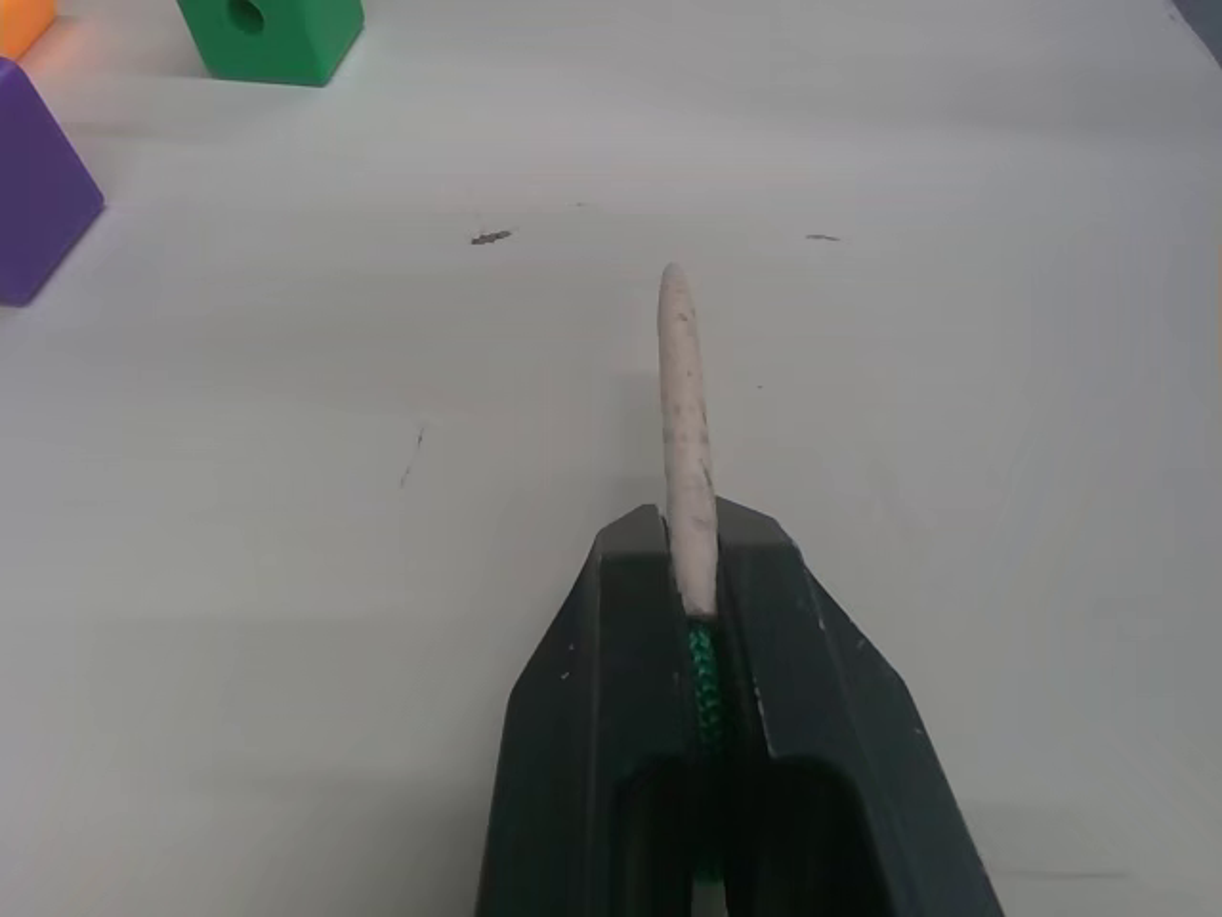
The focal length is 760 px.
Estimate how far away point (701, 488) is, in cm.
8.3
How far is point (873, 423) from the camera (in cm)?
11.6
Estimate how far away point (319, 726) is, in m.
0.090
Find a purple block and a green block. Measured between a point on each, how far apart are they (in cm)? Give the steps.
Purple block: at (48, 191), depth: about 13.1 cm
Green block: at (249, 39), depth: about 16.0 cm
Gap in the image plane: about 4.8 cm
Depth gap = 16.0 - 13.1 = 2.9 cm
Distance = sqrt(gap in the image plane^2 + depth gap^2) = sqrt(4.8^2 + 2.9^2) = 5.6 cm
